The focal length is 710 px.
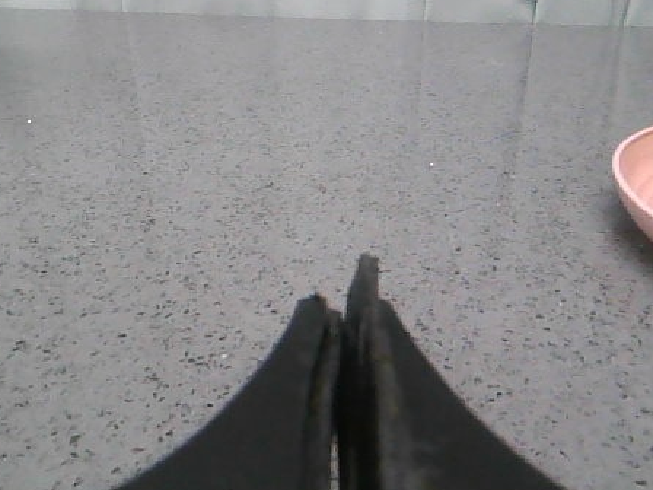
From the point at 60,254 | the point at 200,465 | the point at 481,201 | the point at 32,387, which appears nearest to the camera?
the point at 200,465

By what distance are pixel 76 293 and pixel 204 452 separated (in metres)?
0.232

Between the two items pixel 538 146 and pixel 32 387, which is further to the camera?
pixel 538 146

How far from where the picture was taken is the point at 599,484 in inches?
7.97

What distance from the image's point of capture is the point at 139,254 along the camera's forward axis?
310 mm

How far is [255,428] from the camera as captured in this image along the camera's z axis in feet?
0.244

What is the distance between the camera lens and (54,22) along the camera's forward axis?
707 millimetres

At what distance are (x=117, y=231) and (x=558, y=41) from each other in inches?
19.79

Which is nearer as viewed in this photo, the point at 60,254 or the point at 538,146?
the point at 60,254

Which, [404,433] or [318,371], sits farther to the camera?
[318,371]

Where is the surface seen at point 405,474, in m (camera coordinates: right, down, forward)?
(0.007, 0.020, 0.065)

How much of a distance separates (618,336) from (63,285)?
21.2 centimetres

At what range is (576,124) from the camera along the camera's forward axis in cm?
46.2

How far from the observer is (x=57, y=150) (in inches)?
16.27

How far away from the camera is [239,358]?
0.250 m

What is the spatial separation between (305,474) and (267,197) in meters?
0.300

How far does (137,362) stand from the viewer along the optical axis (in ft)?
0.814

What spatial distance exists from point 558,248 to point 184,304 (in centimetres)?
16.3

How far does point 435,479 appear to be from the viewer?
2.53 inches

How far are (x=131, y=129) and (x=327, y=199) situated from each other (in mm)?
156

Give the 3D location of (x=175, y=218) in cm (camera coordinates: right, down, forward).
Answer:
(-7.1, -1.3, 34.0)

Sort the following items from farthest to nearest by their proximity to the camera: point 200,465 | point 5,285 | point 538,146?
point 538,146, point 5,285, point 200,465

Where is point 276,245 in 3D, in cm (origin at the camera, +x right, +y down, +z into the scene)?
(-2.2, 0.0, 31.6)
